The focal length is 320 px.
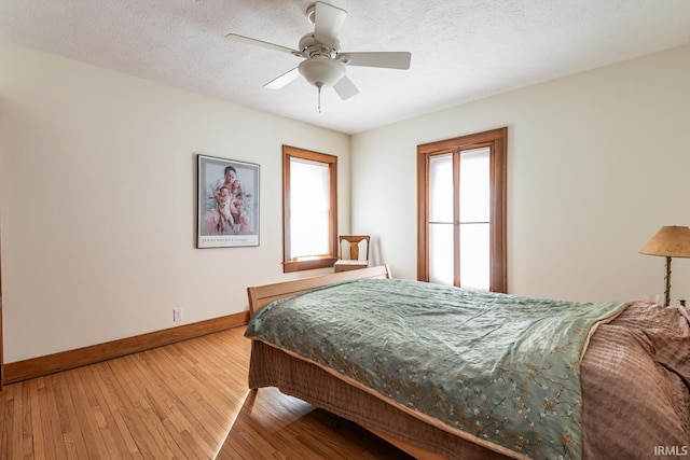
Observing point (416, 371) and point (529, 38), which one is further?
point (529, 38)

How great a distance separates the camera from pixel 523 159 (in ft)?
11.0

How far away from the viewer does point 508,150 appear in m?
3.46

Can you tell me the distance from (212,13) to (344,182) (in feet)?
10.2

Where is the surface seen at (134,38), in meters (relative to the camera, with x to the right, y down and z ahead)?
(-1.59, -1.45, 2.41)

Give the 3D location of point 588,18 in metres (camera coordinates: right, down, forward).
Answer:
(1.68, -1.46, 2.20)

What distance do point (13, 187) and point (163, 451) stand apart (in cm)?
233

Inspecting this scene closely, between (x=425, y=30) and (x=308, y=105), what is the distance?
1773 mm

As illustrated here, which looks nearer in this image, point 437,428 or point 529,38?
point 437,428

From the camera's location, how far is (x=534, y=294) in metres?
3.30

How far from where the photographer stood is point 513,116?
3.42m

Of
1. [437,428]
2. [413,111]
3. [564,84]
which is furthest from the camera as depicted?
[413,111]

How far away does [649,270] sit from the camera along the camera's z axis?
105 inches

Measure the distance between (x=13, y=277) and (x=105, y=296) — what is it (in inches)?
24.4

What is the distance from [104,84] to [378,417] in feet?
11.4

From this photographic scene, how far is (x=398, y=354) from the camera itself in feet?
4.71

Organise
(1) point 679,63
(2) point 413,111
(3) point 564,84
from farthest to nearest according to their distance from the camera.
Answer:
(2) point 413,111 → (3) point 564,84 → (1) point 679,63

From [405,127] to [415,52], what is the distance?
176cm

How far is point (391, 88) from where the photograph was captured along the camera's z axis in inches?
131

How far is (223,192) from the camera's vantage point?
11.9 feet

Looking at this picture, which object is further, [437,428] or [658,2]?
[658,2]

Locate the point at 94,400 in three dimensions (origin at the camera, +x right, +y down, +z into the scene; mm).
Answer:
(-1721, 1170, 2191)

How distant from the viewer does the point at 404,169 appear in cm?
439
